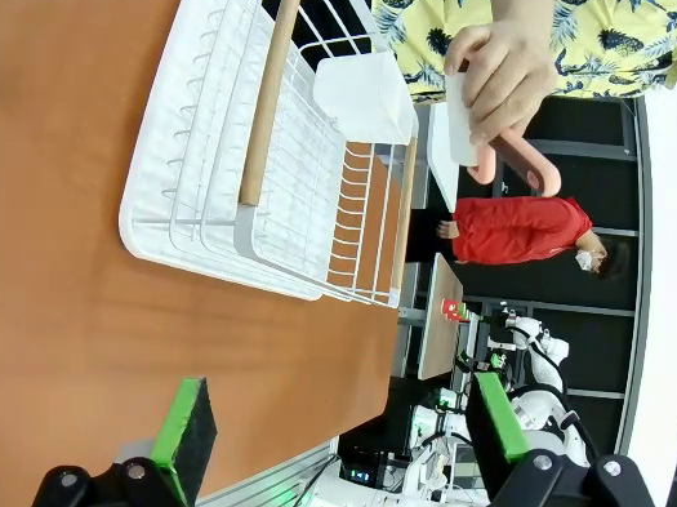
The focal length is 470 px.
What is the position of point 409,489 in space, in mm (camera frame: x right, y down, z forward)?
(340, 1124, 2022)

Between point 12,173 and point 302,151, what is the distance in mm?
443

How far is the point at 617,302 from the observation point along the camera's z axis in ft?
13.050

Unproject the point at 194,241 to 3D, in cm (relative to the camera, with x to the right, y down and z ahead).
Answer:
(-14.5, -1.2, 45.4)

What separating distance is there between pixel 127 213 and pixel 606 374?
462.7 cm

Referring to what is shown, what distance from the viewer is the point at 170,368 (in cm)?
43.2

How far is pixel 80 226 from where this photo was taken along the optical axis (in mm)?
322

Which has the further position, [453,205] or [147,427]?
[453,205]

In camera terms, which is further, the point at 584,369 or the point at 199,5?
the point at 584,369

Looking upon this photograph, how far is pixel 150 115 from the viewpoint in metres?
0.366

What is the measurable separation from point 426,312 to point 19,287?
1974mm

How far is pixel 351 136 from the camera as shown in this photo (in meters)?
0.692

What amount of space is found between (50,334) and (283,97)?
1.377 ft

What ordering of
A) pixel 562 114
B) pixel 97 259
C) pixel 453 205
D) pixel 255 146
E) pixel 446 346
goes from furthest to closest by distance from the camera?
pixel 562 114
pixel 446 346
pixel 453 205
pixel 97 259
pixel 255 146

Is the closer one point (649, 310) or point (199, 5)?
point (199, 5)

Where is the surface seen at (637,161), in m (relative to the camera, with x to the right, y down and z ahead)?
(3.216, -0.989, 4.255)

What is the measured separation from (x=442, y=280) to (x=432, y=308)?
274 millimetres

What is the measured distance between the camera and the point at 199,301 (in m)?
0.470

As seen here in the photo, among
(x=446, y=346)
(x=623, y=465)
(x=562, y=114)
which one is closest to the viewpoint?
(x=623, y=465)

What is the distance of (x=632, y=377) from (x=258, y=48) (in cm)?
448.4

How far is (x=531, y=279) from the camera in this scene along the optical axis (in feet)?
14.706

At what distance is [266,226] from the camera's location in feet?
1.913

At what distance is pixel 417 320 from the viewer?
2.216m
